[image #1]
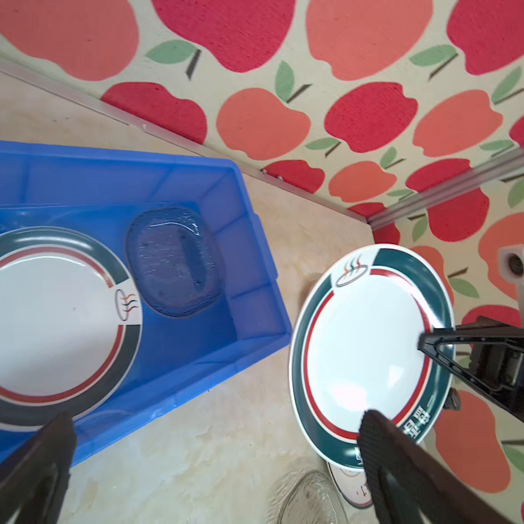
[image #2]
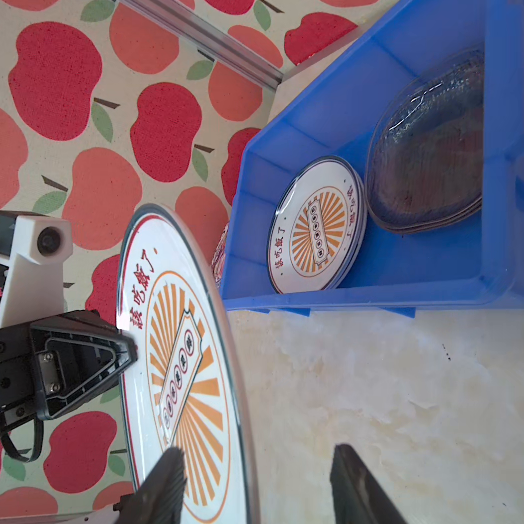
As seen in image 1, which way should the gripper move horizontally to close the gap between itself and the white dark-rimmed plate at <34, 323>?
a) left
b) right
a)
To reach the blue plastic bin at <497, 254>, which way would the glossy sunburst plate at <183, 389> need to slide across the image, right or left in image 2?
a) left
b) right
b)
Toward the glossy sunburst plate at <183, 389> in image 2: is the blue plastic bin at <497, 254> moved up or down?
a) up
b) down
b)
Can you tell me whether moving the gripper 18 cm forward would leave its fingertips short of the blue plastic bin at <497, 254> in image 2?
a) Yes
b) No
b)
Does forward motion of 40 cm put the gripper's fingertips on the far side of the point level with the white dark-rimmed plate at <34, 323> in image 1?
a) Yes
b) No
a)
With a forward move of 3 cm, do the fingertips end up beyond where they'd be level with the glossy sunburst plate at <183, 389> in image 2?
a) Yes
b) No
b)
